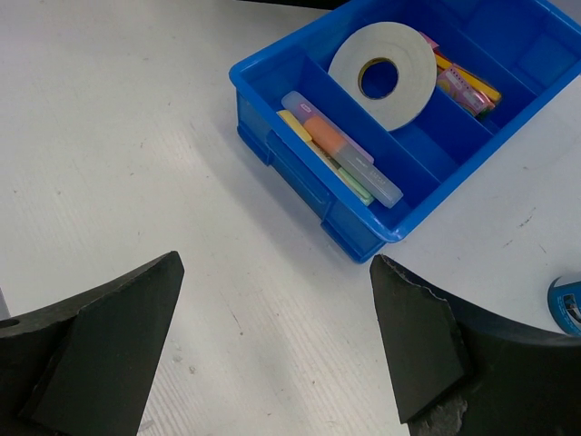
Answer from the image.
what is distance between the spot at pixel (562,313) and the spot at pixel (202,109)
[A] 40.9 cm [B] 22.9 cm
A
what is distance between the spot at pixel (449,328) and the spot at pixel (459,97)
[A] 37.1 cm [B] 18.1 cm
A
what is distance between the spot at pixel (139,128) and the spot at pixel (151,219)
[A] 10.1 cm [B] 3.8 cm [C] 6.2 cm
A
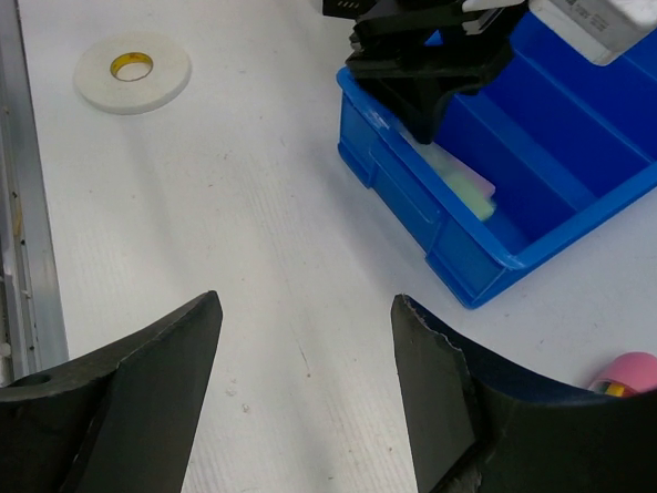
what is distance between the spot at pixel (171,41) and the spot at pixel (604,330)
[A] 69.0 cm [B] 48.6 cm
B
what is distance between the spot at pixel (237,114) and the spot at pixel (543,489)
[A] 79.7 cm [B] 41.2 cm
B
what is distance between the spot at pixel (606,17) and the spot at pixel (50,428)
[A] 9.8 cm [B] 14.3 cm [C] 20.8 cm [D] 30.4 cm
C
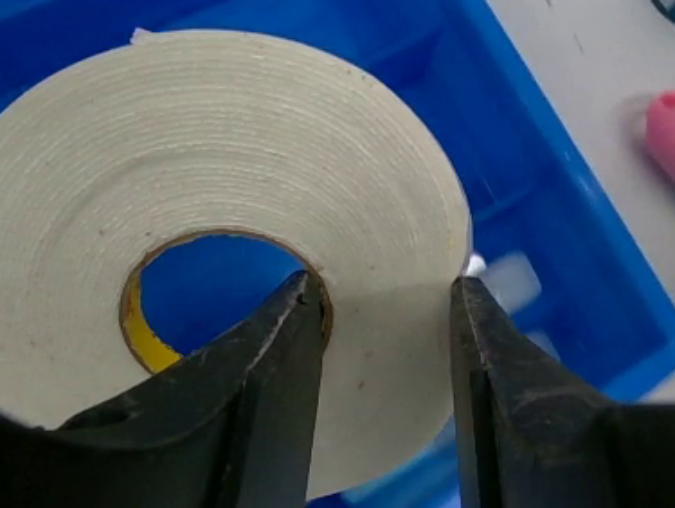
what is distance between the spot at pixel (395,426) and the spot at pixel (333,346)
[A] 8.7 cm [B] 2.5 cm [C] 4.6 cm
B
what is distance between the spot at pixel (620,335) and the spot at pixel (506,63)
[A] 12.3 cm [B] 7.2 cm [C] 21.0 cm [D] 4.2 cm
A
what is distance between the spot at pixel (431,33) and the spot at pixel (290,339)
[A] 22.6 cm [B] 46.8 cm [C] 96.9 cm
A
